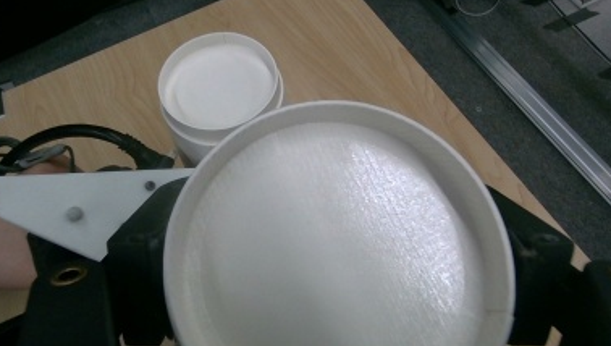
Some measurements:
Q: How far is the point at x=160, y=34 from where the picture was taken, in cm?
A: 49.9 cm
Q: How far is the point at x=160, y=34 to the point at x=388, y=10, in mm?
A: 1160 mm
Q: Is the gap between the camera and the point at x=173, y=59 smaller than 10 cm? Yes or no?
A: no
